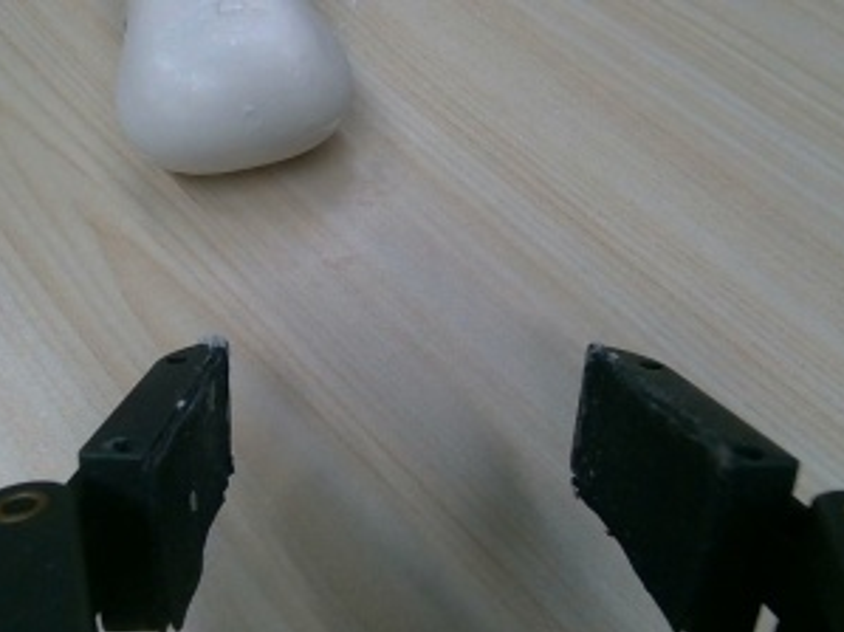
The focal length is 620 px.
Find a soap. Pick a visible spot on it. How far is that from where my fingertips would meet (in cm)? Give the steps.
Where the fingertips would meet: at (391, 373), depth ≈ 11.2 cm
Soap: at (230, 86), depth ≈ 12.3 cm
Ahead = object depth - fingertip depth = 12.3 - 11.2 = 1.1 cm
Right of the fingertips ≈ -3.2 cm
Down from the fingertips ≈ -5.7 cm
Straight-line distance = √(ahead² + right² + down²) = √(1.1² + (-3.2)² + (-5.7)²) = 6.6 cm
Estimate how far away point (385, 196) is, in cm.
14.5
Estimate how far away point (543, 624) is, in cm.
11.3
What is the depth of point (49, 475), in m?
0.122
